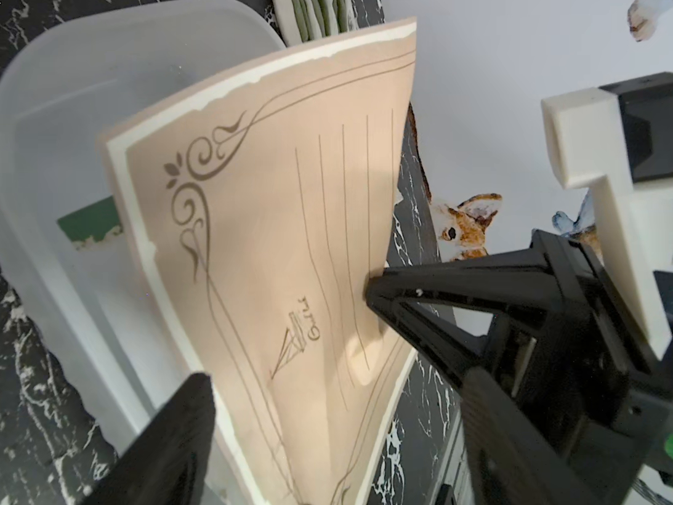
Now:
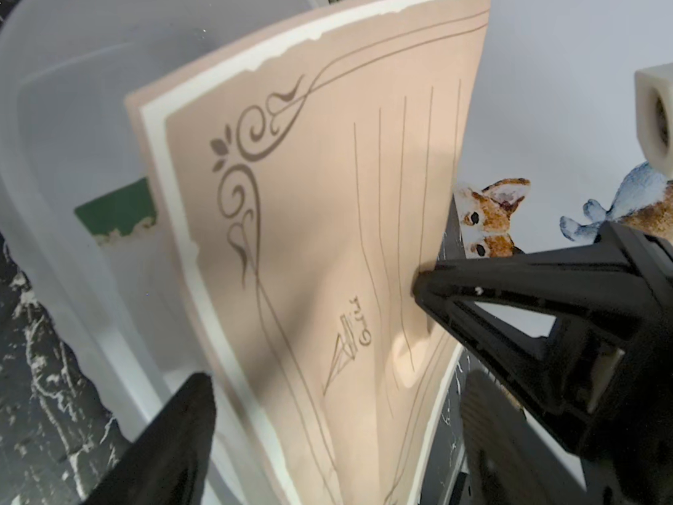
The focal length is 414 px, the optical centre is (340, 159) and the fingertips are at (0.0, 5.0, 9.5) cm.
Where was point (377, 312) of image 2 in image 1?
[325, 312]
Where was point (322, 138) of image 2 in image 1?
[266, 160]
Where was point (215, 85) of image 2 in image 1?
[167, 122]
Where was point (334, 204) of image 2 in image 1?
[279, 215]
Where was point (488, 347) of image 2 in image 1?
[430, 343]
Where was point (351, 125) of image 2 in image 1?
[293, 150]
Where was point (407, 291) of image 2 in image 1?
[359, 296]
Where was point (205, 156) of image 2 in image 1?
[160, 177]
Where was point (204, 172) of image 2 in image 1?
[159, 189]
